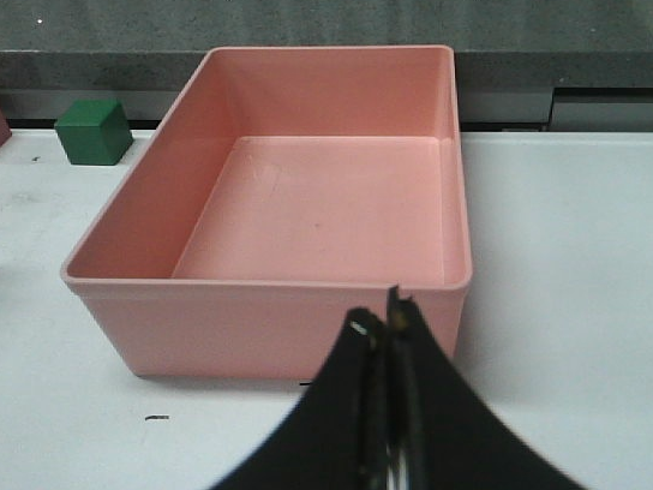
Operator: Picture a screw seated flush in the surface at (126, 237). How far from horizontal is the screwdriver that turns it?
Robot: 3°
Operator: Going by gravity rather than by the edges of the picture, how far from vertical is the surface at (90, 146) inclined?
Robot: 1°
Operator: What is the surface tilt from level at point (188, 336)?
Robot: 87°
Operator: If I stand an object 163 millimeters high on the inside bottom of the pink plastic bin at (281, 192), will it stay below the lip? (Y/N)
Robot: N
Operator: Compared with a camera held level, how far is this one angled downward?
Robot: 43°
